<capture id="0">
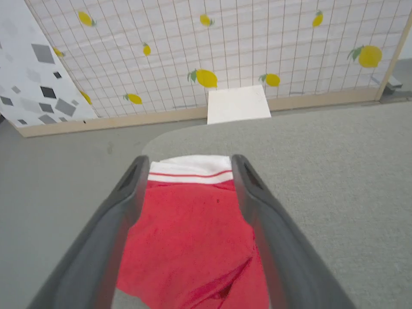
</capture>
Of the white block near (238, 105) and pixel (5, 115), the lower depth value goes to the white block near (238, 105).
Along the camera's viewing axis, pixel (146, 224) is 25.2cm out.
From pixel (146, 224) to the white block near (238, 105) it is 62.7cm.
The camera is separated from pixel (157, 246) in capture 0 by 22.3cm.
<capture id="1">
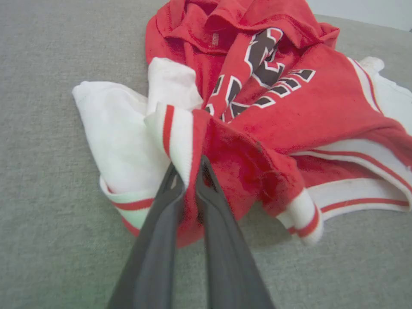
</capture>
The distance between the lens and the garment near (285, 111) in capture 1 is 13.5cm.
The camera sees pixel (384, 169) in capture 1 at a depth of 15.7cm.
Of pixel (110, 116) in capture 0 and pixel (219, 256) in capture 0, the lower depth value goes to pixel (219, 256) in capture 0.
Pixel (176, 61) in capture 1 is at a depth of 17.2cm.
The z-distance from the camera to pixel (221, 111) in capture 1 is 12.3cm.
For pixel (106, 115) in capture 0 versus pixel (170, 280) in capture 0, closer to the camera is pixel (170, 280) in capture 0.
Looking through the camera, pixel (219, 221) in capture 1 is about 6.9cm away.
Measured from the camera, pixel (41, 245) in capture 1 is 9.5cm away.
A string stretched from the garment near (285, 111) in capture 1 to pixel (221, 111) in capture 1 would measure 4.2cm.
